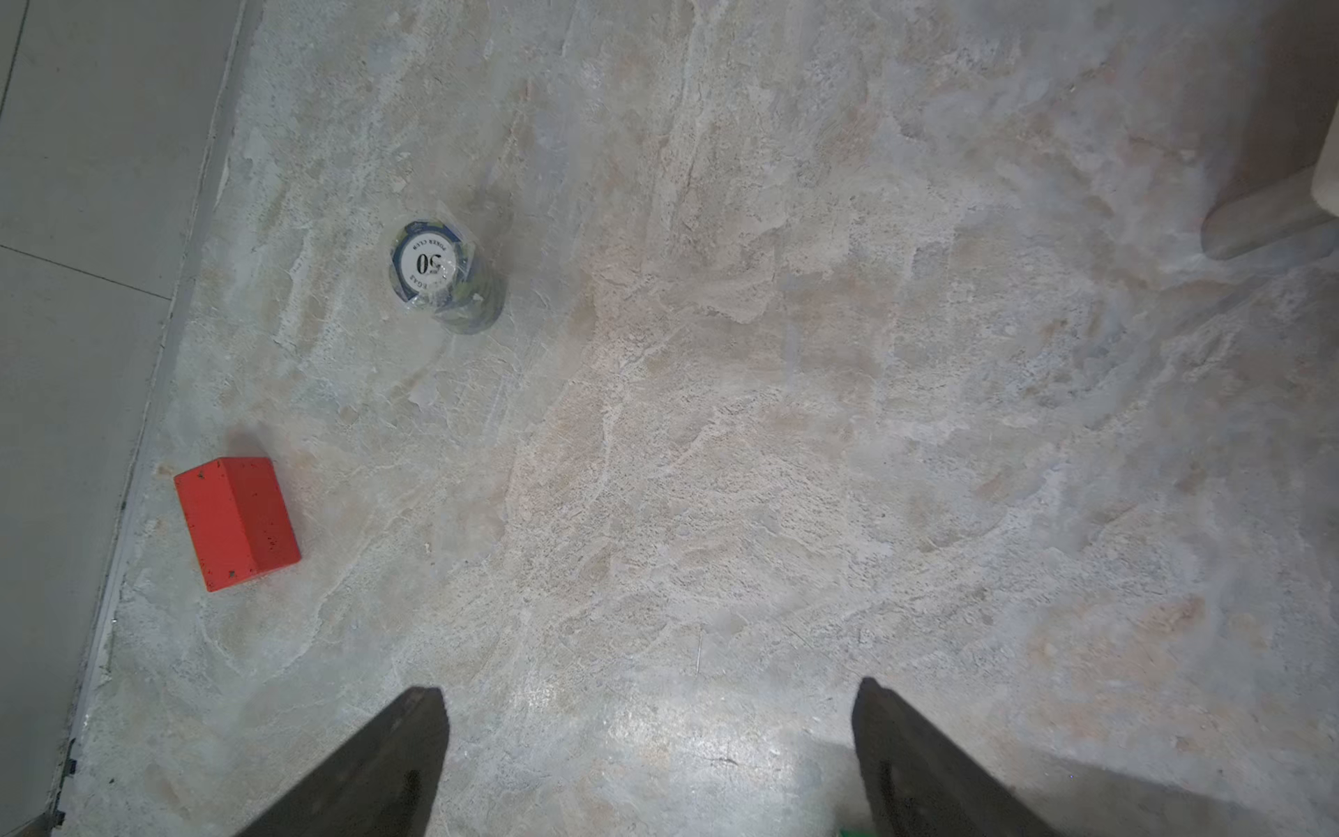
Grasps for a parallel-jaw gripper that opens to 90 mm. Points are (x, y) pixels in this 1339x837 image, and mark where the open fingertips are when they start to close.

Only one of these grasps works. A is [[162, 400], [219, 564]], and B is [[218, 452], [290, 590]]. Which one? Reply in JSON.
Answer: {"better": "B", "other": "slips"}

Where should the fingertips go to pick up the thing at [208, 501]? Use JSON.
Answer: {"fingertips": [[253, 598], [255, 439]]}

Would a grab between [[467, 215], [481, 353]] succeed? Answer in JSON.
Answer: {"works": true}

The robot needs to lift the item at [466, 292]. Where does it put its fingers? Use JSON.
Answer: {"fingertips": [[425, 339], [496, 230]]}

